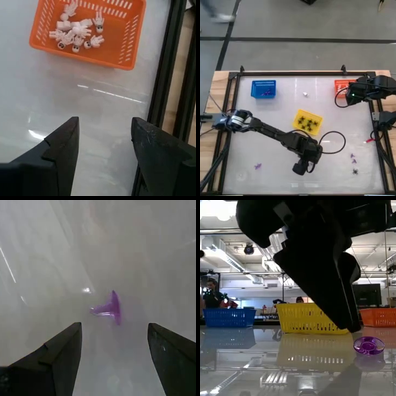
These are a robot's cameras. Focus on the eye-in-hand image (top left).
How much extra depth does the point at <73, 41> have over the point at <39, 156>?
A) 13cm
B) 23cm
B
Can you tell me whether the point at <171, 10> or the point at <0, 45> is closer to the camera?
A) the point at <0, 45>
B) the point at <171, 10>
A
distance from camera to the point at <42, 34>?
A) 16cm
B) 27cm
C) 46cm
B
